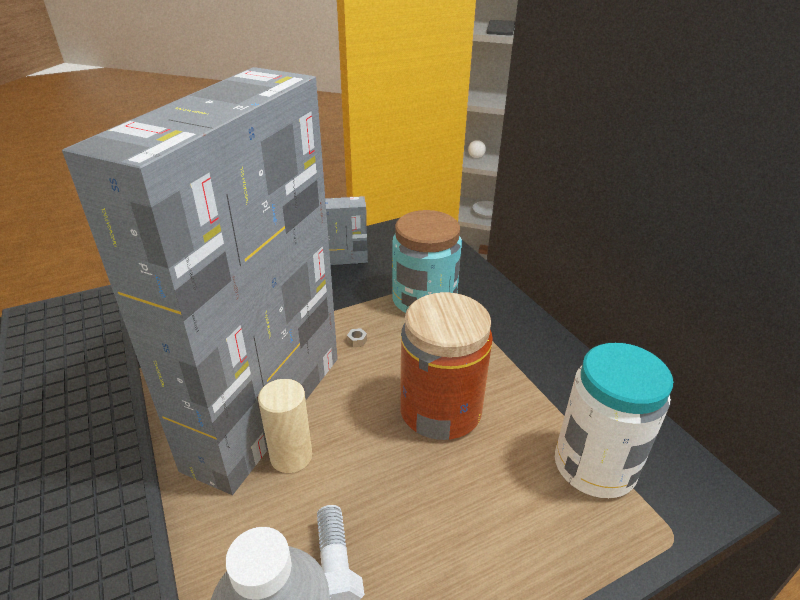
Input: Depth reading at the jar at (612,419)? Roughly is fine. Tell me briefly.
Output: Its depth is about 423 millimeters.
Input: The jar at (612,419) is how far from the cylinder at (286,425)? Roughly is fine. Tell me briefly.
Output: approx 251 millimeters
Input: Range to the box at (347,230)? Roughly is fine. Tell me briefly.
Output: About 731 millimeters from the camera.
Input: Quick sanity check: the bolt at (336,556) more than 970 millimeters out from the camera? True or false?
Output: False
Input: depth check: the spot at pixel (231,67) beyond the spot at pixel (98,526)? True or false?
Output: True
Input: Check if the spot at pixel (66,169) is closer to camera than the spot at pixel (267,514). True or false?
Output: False
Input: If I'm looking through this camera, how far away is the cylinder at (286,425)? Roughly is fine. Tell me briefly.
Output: Approximately 462 millimeters.
